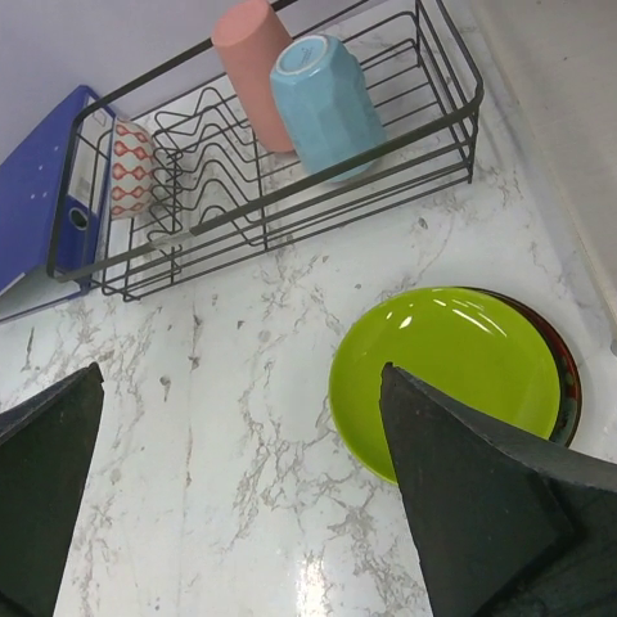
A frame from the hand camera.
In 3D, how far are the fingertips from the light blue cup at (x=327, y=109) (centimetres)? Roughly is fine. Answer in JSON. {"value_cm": 33}
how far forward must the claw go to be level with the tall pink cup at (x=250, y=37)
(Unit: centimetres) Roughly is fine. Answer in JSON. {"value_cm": 38}
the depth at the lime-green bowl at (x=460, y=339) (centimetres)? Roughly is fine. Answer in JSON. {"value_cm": 37}
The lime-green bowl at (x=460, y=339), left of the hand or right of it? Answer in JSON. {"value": "right"}
